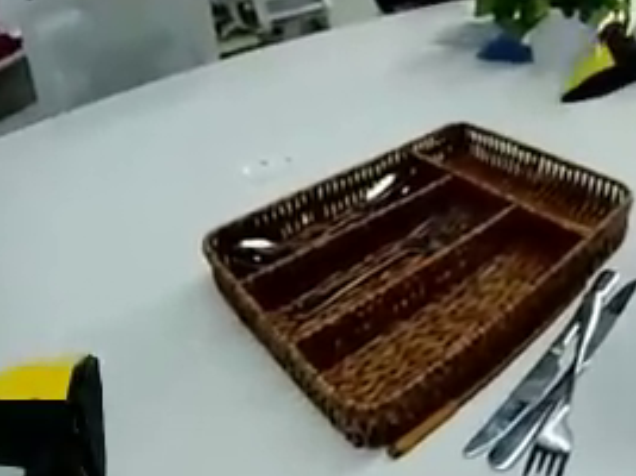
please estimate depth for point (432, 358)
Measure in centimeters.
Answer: I'd estimate 37.4 centimeters.
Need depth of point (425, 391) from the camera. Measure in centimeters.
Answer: Its depth is about 31.6 centimeters.
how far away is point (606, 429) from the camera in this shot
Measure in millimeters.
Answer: About 290 millimeters.
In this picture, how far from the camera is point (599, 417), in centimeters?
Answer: 29.9 centimeters or so.
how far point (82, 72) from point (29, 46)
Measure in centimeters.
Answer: Looks like 15.2 centimeters.
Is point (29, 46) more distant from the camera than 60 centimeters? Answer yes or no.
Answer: Yes.
